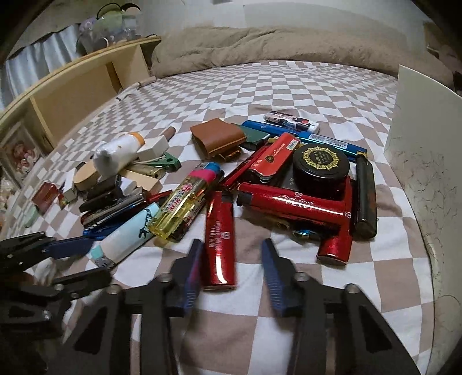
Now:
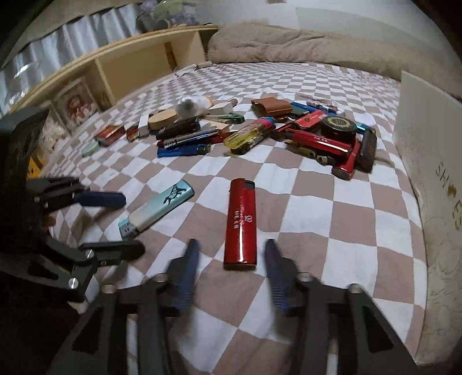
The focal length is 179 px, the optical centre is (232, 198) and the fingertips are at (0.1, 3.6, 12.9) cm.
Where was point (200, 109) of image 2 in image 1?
[123, 158]
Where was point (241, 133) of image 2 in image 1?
[168, 206]
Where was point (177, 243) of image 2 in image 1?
out of view
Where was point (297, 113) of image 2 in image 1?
[254, 141]
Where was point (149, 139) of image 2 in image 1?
[77, 205]
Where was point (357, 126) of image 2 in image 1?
[343, 149]
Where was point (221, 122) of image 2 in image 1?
[150, 174]
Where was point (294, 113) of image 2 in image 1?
[250, 141]
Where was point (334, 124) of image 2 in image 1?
[315, 166]
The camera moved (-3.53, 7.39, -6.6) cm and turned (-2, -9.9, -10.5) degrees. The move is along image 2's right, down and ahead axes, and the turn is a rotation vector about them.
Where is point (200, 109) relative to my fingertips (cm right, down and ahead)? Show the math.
Same point in image 1: (123, 158)
Lens distortion: too large to triangulate
Depth by eye ≈ 26.9 cm
Right of the camera ≈ -5.4 cm
Down from the camera ≈ -14.9 cm
Offset = (right, down, depth) - fingertips = (-5.4, -14.9, 26.9) - (0.1, 3.6, 12.9) = (-5.5, -18.5, 14.0) cm
Between the fingers? no
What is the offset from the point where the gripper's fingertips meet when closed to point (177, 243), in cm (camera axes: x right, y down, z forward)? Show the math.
Same point in image 1: out of view, so can't triangulate
Depth by eye ≈ 13.0 cm
Right of the camera ≈ -4.3 cm
Down from the camera ≈ 3.4 cm
Offset = (right, down, depth) - fingertips = (-4.3, 3.4, 13.0) - (0.1, 3.6, 12.9) = (-4.4, -0.2, 0.1) cm
Between the fingers? maybe
